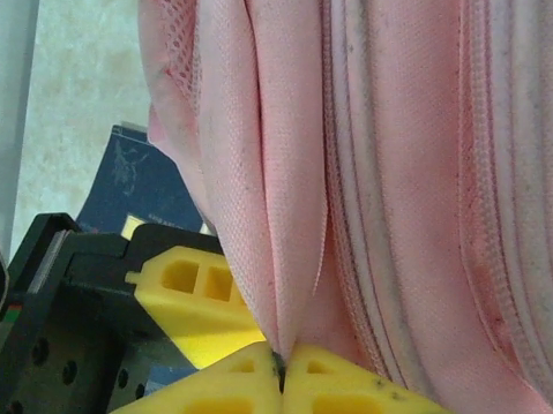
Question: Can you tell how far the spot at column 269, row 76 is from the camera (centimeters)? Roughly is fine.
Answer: Its depth is about 9 cm.

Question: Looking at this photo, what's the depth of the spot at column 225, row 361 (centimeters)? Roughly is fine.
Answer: I'd estimate 8 cm.

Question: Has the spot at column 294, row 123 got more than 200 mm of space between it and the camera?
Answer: no

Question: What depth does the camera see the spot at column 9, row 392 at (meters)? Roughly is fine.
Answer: Looks like 0.11 m.

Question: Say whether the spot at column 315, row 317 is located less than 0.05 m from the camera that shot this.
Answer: no

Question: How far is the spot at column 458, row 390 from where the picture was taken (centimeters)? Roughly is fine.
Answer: Around 11 cm.

